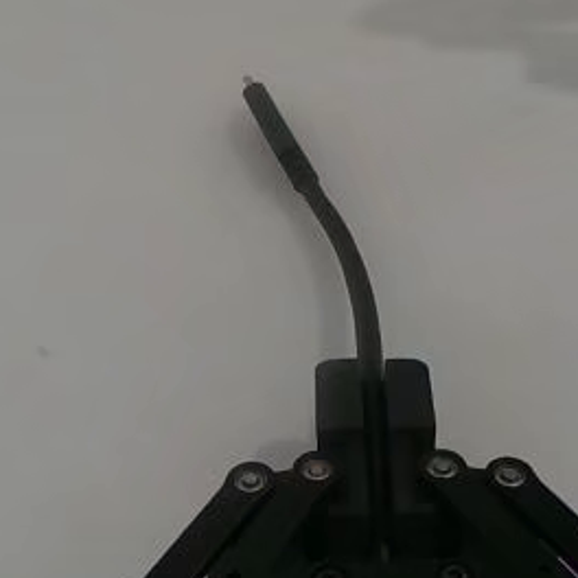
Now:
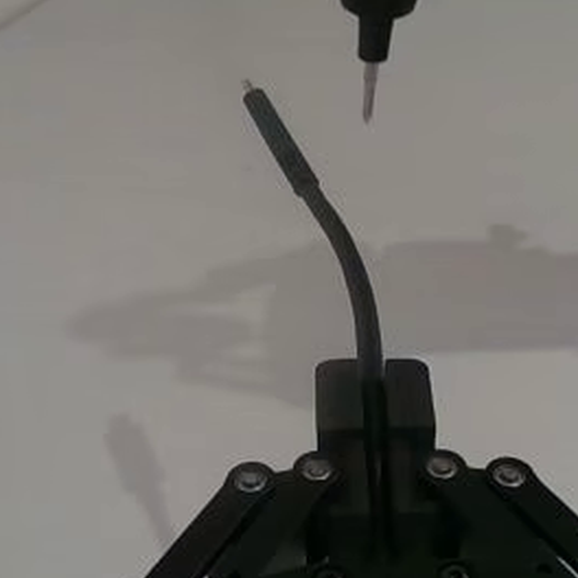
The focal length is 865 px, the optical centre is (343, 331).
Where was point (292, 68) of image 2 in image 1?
out of view
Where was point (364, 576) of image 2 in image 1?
on the gripper
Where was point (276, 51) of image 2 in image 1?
out of view
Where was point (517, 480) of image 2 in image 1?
on the gripper
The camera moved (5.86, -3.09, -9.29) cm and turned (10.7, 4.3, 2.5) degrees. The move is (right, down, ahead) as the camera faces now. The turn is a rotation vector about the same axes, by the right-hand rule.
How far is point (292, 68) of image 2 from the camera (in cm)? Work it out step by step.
Match in image 1: out of view, so can't triangulate
Estimated depth ≈ 57.6 cm
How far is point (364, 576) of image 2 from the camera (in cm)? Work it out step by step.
Match in image 1: it moves with the camera, so can't triangulate
Estimated depth ≈ 11.6 cm
